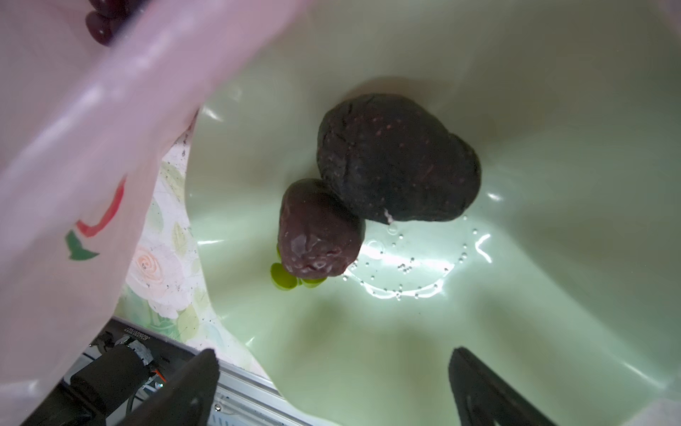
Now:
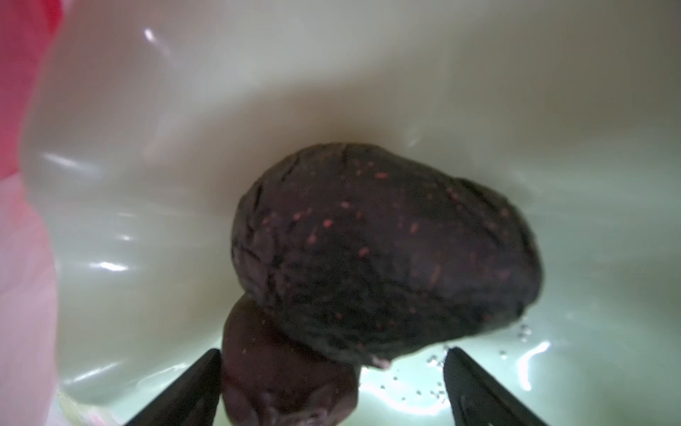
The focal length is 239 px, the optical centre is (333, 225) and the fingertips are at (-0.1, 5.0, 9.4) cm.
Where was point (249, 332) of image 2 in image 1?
[307, 194]
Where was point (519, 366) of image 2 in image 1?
[477, 248]
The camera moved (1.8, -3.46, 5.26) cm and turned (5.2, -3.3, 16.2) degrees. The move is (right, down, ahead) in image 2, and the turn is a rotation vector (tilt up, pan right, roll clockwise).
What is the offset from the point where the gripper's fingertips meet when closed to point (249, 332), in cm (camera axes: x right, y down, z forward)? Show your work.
In image 1: (307, 194)
Lens distortion: small, but non-square pixels can throw off triangulation
Estimated depth ≈ 7.6 cm
Right of the camera ≈ -2.7 cm
Down from the camera ≈ 3.2 cm
Offset = (right, down, depth) - fingertips = (-2.7, 3.2, 7.6) - (-0.1, 5.0, 9.4) = (-2.6, -1.8, -1.8) cm
Would the fingertips close on that exact spot? no
